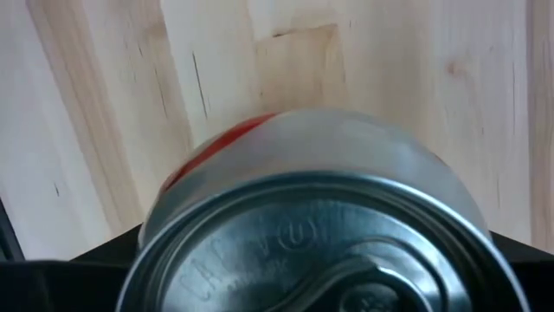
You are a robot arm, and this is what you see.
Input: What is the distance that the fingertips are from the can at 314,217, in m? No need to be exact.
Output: 0.06 m from the fingertips.
